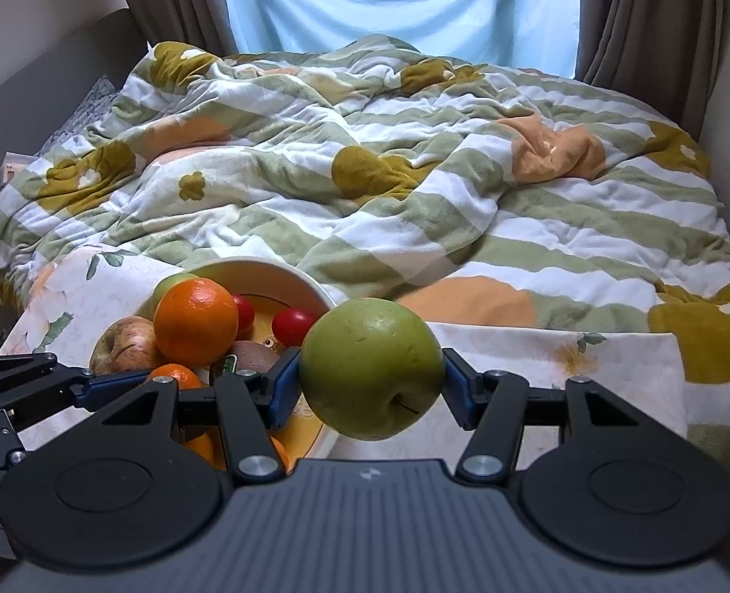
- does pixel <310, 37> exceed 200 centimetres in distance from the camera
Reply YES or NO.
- NO
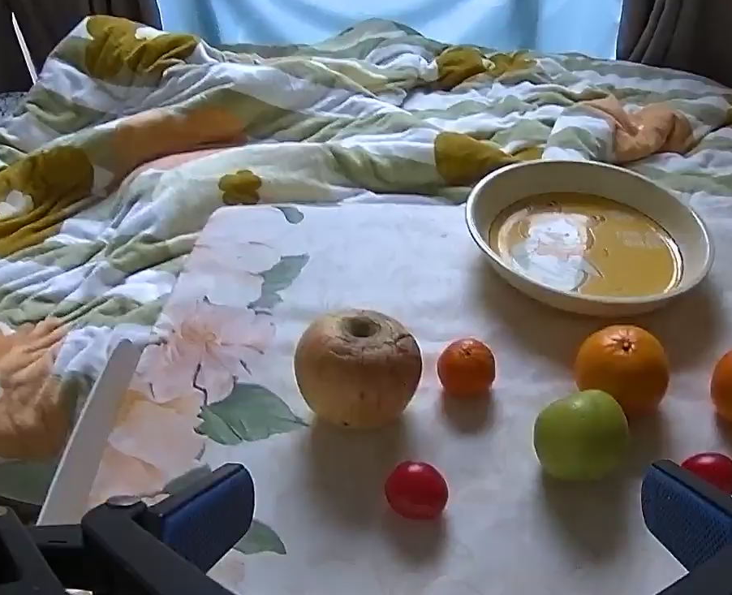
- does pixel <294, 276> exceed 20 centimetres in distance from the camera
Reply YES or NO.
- YES
